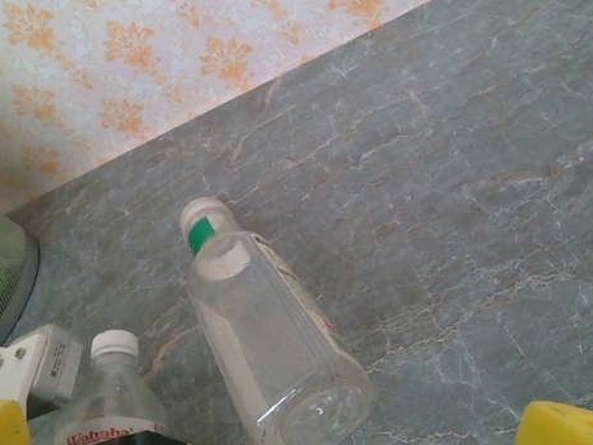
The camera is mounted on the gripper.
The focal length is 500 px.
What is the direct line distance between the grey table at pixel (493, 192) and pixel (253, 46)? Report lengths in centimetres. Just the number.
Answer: 28.2
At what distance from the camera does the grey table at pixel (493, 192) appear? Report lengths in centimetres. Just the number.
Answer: 30.4
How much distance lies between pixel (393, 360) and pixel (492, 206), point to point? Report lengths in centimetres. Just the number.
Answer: 10.9
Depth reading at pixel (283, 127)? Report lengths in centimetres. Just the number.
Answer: 44.6
